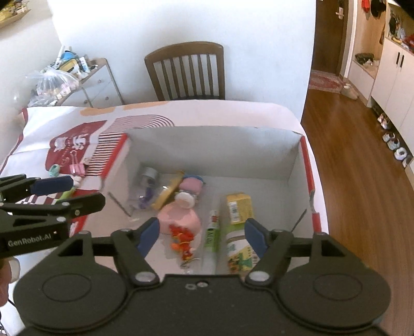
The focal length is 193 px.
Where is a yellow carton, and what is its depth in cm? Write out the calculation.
Location: (239, 206)
Opposite edges: (228, 210), (252, 206)
Size in pixels = sqrt((252 - 228)**2 + (210 - 206)**2) = 24 px
Real size ~ 2.9 cm
Depth = focal length * real size / size in pixels = 193 * 2.9 / 24 = 23.3 cm
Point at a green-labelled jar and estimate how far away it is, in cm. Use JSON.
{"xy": [239, 247], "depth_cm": 22.2}
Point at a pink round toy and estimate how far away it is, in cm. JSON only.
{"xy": [181, 219], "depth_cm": 28.0}
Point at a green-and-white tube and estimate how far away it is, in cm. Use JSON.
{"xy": [212, 234], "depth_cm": 26.3}
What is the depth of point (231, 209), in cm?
23.0
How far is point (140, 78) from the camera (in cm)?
111.3
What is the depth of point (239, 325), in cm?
3.7
